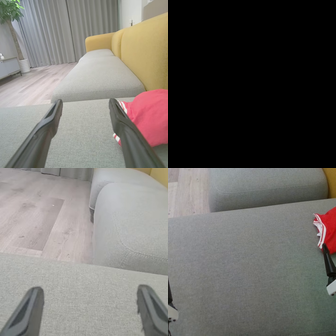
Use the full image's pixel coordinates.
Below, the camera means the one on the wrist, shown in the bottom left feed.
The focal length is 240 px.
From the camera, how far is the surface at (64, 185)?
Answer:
Roughly 319.1 cm.
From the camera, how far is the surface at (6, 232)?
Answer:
Roughly 149.3 cm.
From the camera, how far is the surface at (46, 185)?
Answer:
Roughly 293.8 cm.
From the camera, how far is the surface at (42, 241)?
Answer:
Roughly 145.5 cm.
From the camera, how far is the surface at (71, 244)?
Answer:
Roughly 149.5 cm.
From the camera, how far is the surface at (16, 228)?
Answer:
Roughly 157.9 cm.
